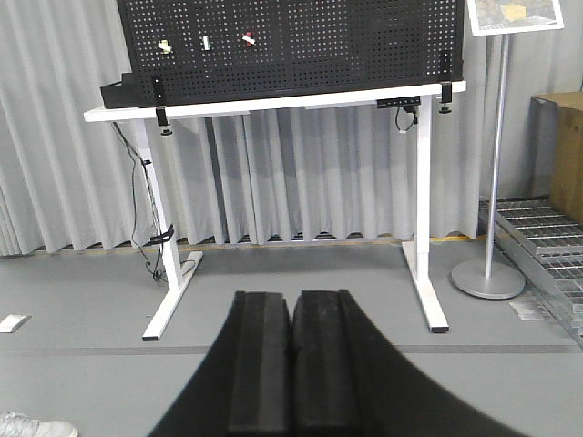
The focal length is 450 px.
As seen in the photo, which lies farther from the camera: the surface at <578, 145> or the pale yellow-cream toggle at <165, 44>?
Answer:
The surface at <578, 145>
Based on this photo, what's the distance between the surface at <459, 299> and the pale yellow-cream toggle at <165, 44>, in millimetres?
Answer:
1374 mm
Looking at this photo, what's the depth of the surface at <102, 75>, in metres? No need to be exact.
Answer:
2.08 m
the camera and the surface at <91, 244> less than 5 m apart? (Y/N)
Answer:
Y
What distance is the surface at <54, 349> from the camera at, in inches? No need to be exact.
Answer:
66 in
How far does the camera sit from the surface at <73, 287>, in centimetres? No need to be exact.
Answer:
209 cm
